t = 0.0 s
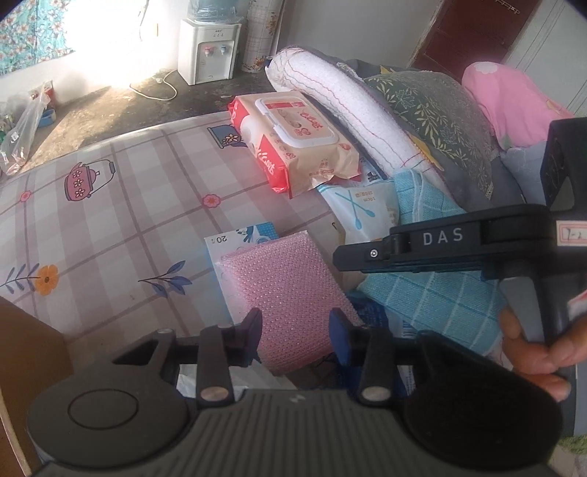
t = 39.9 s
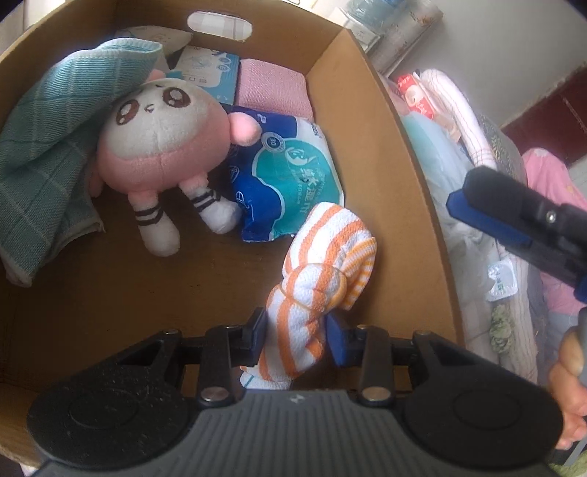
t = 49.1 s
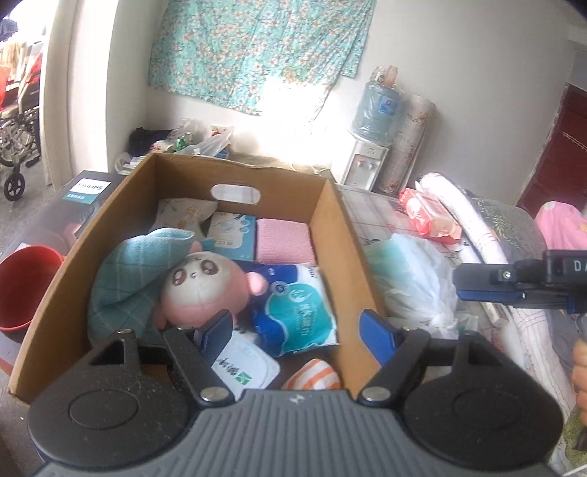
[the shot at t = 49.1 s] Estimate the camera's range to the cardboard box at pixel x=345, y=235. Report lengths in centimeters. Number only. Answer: 32.9
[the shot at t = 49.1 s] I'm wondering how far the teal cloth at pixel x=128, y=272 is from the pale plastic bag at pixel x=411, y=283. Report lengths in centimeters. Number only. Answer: 31.0
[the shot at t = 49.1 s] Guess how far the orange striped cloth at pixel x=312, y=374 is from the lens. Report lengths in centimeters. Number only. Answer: 24.6
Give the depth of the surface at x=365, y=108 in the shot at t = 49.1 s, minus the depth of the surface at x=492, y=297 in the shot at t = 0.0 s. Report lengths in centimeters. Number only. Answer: 139.9
